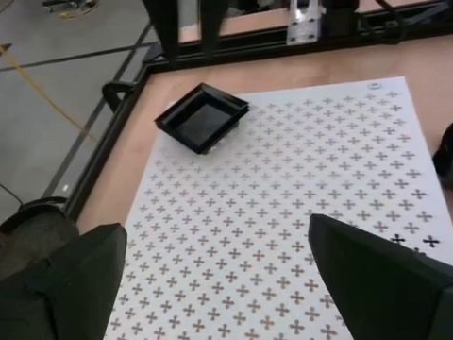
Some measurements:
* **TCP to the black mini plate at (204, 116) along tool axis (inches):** 7.1
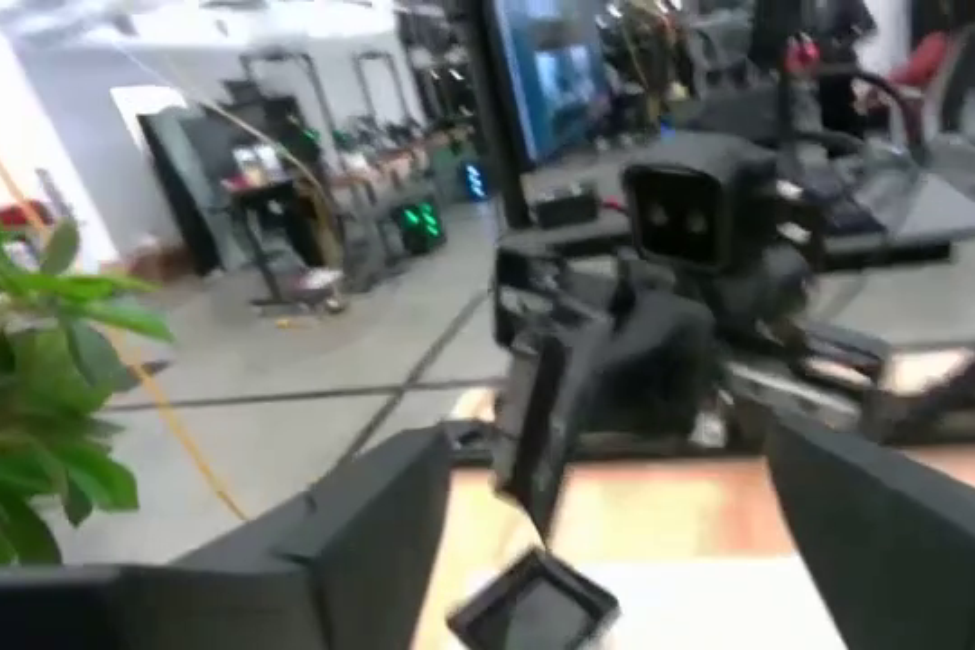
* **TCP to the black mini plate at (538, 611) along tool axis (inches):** 4.8
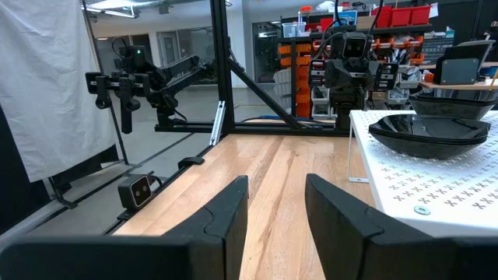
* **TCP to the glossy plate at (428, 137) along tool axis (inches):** 4.5
